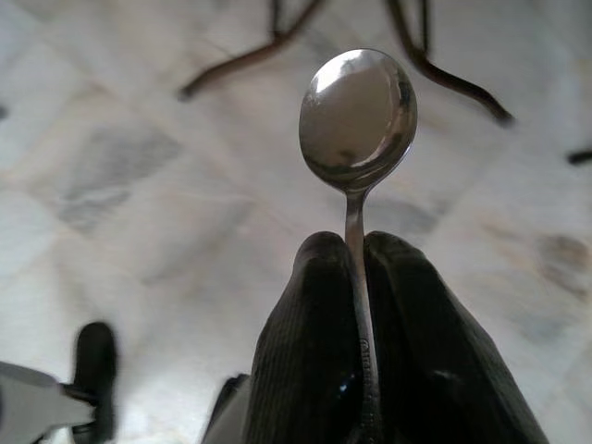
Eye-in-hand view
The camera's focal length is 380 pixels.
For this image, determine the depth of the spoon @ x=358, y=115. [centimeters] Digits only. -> 11.4
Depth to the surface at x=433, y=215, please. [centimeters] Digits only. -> 72.1
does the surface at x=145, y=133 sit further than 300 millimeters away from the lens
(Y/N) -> Y.
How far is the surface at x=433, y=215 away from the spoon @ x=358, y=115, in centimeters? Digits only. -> 65.6
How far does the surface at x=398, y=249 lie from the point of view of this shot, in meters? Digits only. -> 0.082
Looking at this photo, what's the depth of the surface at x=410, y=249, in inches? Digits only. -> 3.3
